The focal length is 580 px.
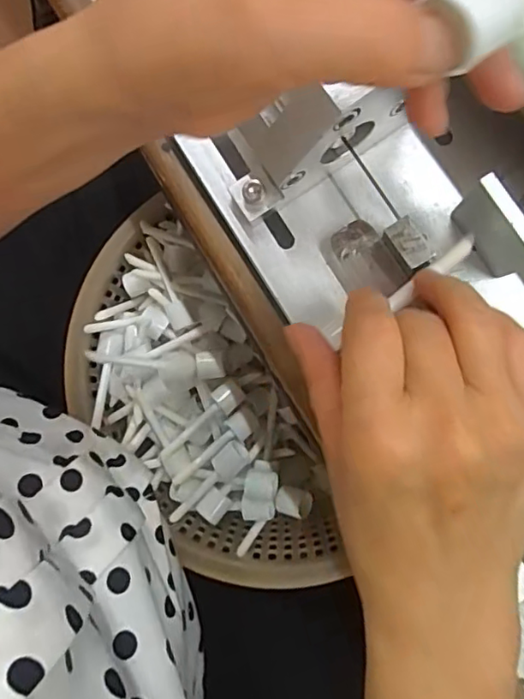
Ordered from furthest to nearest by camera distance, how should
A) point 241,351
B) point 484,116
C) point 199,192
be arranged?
point 241,351 > point 199,192 > point 484,116

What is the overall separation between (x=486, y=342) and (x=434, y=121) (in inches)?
2.79

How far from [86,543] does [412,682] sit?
16.7 centimetres

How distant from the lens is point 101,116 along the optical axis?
0.497 feet

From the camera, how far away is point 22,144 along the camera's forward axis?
0.17 metres

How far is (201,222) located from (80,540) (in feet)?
0.54

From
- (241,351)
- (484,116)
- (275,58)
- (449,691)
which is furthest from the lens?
(241,351)

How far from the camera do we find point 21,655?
0.604 ft

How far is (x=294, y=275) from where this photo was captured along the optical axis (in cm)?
27.1

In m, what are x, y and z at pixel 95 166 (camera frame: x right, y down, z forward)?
(-0.057, -0.064, 0.192)

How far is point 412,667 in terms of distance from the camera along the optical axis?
0.19 m

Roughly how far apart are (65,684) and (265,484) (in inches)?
9.52

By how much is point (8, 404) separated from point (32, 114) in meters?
0.27

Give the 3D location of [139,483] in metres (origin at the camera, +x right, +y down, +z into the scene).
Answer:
(-0.077, 0.080, 0.386)

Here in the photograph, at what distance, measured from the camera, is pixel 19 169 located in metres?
0.19

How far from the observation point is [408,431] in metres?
0.17

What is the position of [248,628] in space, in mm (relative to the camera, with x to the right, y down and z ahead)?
(-8, 201, 467)

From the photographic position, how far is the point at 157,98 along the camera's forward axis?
0.13m

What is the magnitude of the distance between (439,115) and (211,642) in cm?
42.9

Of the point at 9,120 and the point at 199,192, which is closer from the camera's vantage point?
the point at 9,120

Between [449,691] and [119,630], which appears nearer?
[449,691]

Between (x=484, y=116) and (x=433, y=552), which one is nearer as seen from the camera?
(x=433, y=552)

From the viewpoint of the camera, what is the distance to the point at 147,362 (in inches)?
17.01
